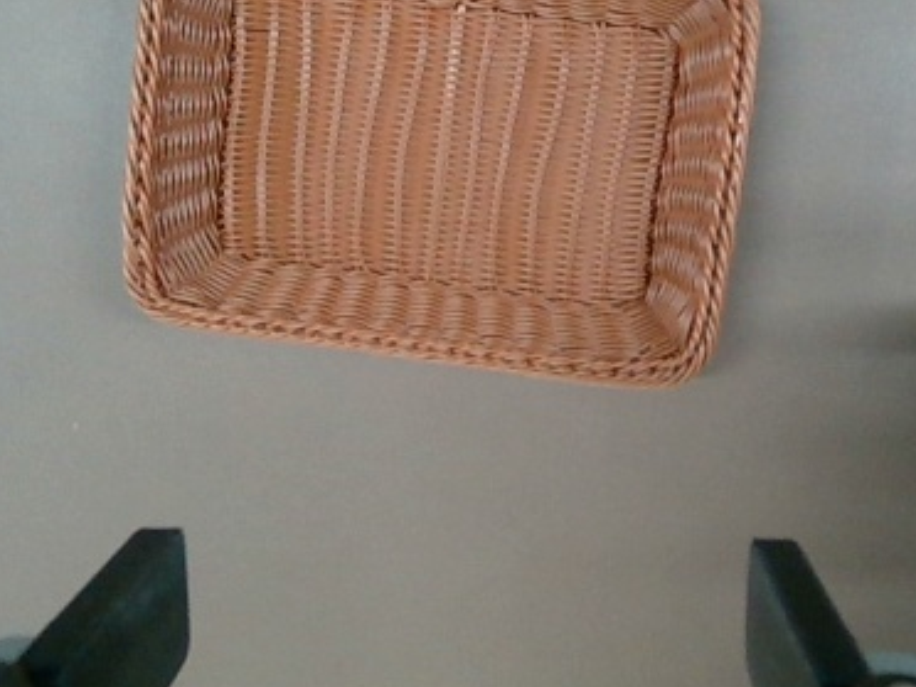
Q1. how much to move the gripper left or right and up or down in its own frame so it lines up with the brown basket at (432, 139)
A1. 0.051 meters to the left and 0.080 meters up

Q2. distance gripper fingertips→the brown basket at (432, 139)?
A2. 0.446 meters

